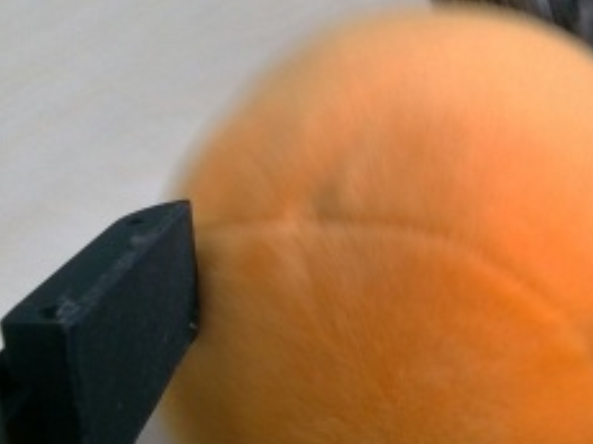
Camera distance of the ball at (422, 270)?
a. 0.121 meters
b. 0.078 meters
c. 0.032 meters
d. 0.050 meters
b
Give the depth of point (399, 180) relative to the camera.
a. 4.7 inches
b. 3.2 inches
b
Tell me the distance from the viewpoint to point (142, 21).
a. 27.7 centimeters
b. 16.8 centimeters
a
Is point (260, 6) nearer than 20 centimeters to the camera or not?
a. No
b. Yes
a
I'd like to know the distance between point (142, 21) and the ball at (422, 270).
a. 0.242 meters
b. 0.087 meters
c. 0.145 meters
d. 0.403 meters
a
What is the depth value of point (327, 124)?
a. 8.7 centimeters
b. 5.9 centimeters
a
